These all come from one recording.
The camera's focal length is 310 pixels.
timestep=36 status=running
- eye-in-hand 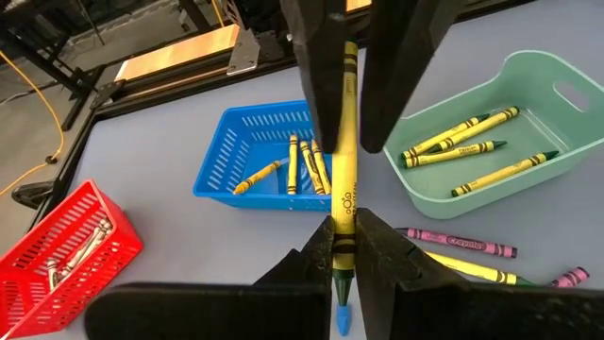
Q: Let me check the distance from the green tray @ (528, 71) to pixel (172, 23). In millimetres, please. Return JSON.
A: {"answer_mm": 3121}
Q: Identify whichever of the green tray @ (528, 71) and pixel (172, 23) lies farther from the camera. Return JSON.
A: {"answer": "pixel (172, 23)"}
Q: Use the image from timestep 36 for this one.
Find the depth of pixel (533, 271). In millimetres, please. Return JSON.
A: {"answer_mm": 223}
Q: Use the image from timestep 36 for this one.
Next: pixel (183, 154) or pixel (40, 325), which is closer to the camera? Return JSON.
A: {"answer": "pixel (40, 325)"}
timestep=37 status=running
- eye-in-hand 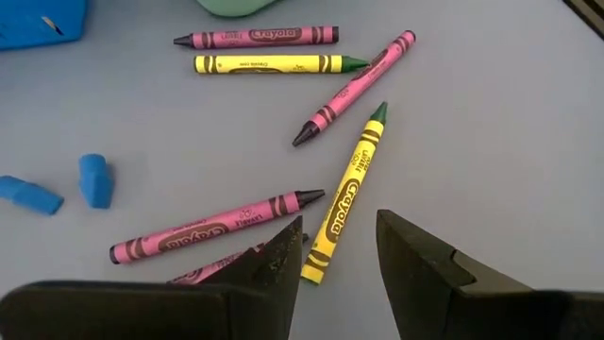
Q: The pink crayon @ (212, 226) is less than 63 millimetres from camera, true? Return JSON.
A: {"answer": false}
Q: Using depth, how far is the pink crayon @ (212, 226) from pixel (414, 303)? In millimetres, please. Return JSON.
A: {"answer_mm": 83}
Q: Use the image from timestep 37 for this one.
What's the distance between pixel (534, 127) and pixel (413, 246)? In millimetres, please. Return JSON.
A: {"answer_mm": 119}
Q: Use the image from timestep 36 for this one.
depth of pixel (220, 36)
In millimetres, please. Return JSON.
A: {"answer_mm": 568}
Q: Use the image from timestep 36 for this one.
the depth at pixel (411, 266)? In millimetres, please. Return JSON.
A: {"answer_mm": 66}
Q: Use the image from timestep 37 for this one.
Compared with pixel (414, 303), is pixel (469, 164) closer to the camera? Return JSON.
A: {"answer": false}
